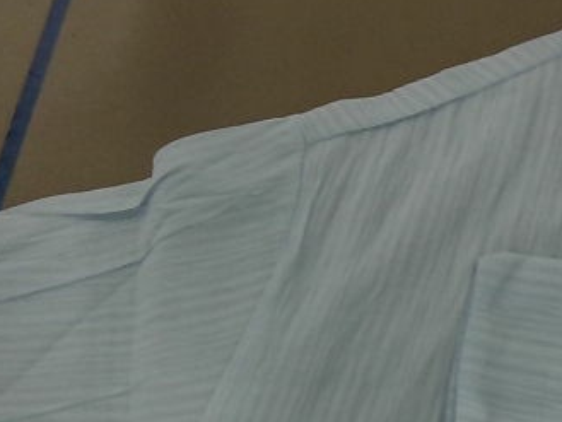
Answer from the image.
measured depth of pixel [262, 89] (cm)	36.3
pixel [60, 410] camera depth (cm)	33.7
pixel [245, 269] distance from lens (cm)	33.3
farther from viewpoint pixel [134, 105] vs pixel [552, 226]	pixel [134, 105]
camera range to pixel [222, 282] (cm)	33.4
